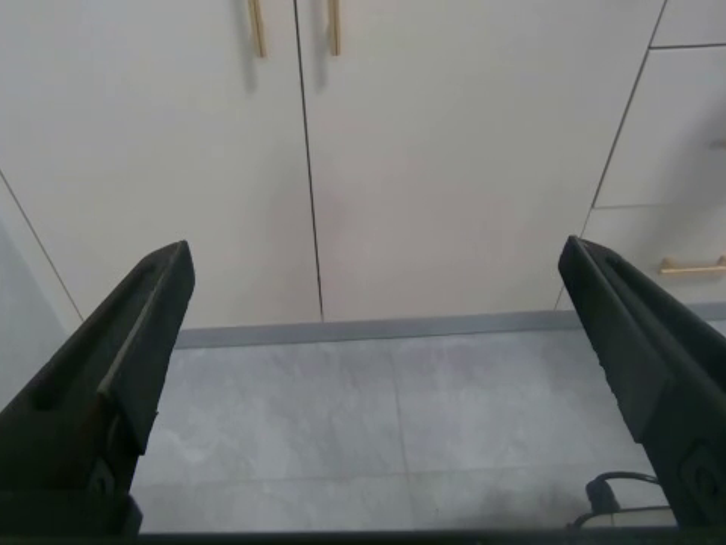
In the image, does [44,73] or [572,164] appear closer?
[44,73]

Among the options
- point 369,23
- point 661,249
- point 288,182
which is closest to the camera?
point 369,23

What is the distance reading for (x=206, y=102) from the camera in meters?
0.564

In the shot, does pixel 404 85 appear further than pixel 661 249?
No

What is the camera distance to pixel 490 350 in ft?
3.041

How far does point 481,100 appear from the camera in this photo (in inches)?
23.46

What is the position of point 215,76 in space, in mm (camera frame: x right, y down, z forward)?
(-167, -221, 546)

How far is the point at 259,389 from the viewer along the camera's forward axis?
860 mm

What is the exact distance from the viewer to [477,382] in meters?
0.880

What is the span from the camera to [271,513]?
0.707 meters

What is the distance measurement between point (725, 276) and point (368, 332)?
0.625 meters

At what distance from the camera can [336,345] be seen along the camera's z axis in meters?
0.927

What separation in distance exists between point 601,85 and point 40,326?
0.851m

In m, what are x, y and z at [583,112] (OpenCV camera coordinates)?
(0.273, -0.199, 0.620)

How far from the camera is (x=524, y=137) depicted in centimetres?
63.4

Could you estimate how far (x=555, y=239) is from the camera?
0.759 metres

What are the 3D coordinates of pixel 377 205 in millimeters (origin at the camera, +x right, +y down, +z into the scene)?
(18, -93, 685)

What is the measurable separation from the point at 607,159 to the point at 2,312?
0.848 m

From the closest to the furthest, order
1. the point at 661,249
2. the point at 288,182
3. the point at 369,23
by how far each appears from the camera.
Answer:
the point at 369,23 < the point at 288,182 < the point at 661,249

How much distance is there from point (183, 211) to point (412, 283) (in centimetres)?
36.8

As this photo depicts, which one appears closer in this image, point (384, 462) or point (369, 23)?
point (369, 23)

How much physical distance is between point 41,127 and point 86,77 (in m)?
0.094

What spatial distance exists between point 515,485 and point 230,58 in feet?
2.343
